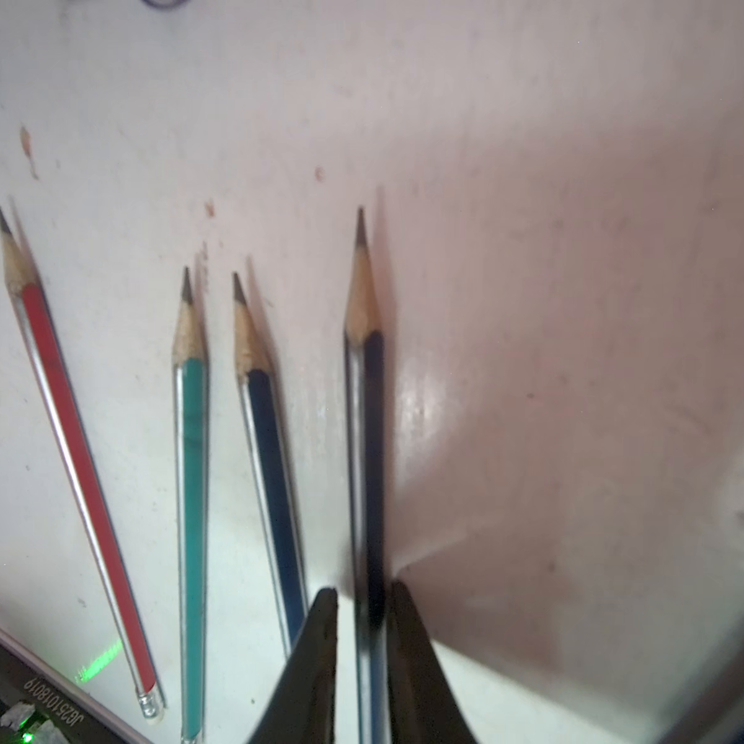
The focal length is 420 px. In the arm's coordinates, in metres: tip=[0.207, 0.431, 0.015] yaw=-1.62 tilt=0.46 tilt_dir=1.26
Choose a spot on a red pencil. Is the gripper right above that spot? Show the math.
Red pencil: at (74, 438)
Where the gripper would land: (369, 609)
Offset right in the picture ≈ -0.104 m
Offset up in the picture ≈ 0.016 m
Picture right, in the arm's axes = (cos(yaw), sin(yaw)) = (cos(-1.62), sin(-1.62)) = (-0.049, -0.999)
Picture up, in the arm's axes = (-sin(yaw), cos(yaw)) = (0.999, -0.049)
Move = offset right * picture right + offset up * picture up = -0.104 * (-0.049, -0.999) + 0.016 * (0.999, -0.049) = (0.021, 0.103) m
New position = tip + move = (0.207, 0.431) + (0.021, 0.103) = (0.228, 0.534) m
Length of the move = sqrt(0.021^2 + 0.103^2) = 0.105 m
Lined up (within 0.02 m)? 0.105 >= 0.02, so no
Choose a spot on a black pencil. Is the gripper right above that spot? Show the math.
Black pencil: at (366, 438)
Where the gripper would land: (369, 609)
Offset right in the picture ≈ -0.001 m
Offset up in the picture ≈ 0.040 m
Picture right, in the arm's axes = (cos(yaw), sin(yaw)) = (cos(-1.62), sin(-1.62)) = (-0.049, -0.999)
Picture up, in the arm's axes = (-sin(yaw), cos(yaw)) = (0.999, -0.049)
Move = offset right * picture right + offset up * picture up = -0.001 * (-0.049, -0.999) + 0.040 * (0.999, -0.049) = (0.040, -0.001) m
New position = tip + move = (0.207, 0.431) + (0.040, -0.001) = (0.247, 0.430) m
Length of the move = sqrt(0.040^2 + (-0.001)^2) = 0.040 m
Lined up (within 0.02 m)? 0.040 >= 0.02, so no
